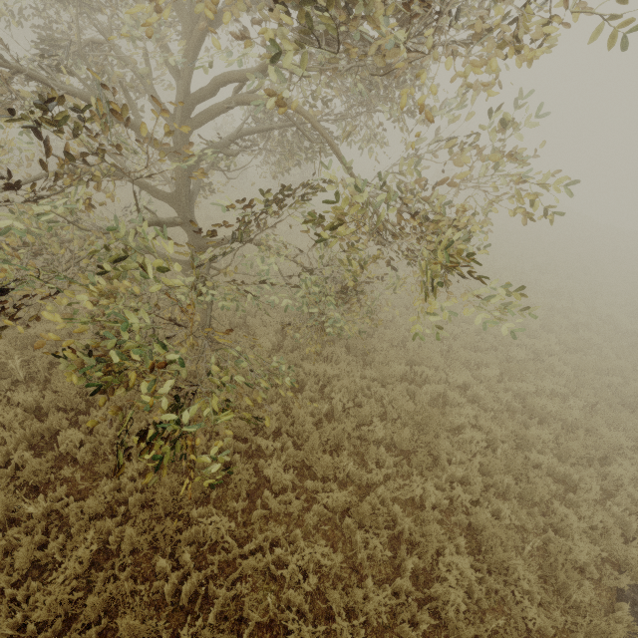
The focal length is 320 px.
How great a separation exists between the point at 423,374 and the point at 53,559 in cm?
817

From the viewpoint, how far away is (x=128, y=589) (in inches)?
169

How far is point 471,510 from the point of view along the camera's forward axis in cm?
592

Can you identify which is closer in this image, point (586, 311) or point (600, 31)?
point (600, 31)

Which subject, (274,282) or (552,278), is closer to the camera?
(274,282)

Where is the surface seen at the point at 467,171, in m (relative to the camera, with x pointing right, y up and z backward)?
(2.11, 2.09, -4.54)

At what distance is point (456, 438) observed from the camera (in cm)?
736

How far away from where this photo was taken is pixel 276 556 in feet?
16.2

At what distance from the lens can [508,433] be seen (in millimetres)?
7414

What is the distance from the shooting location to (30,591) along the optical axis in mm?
4164

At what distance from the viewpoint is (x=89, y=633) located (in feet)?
12.8

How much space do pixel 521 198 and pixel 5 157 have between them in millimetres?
24253

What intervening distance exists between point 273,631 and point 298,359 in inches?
203

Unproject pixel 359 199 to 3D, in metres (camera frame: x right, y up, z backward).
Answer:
(0.44, 1.29, -3.45)

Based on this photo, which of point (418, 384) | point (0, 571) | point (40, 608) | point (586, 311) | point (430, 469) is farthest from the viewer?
point (586, 311)

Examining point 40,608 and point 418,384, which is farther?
point 418,384

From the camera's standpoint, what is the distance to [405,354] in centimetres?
957

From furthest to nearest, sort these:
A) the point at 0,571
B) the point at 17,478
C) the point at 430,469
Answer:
the point at 430,469 > the point at 17,478 > the point at 0,571

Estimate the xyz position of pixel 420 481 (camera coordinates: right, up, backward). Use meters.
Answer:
(1.91, -3.07, -6.02)

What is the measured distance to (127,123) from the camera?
314 centimetres

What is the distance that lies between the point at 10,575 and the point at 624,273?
29.2 m
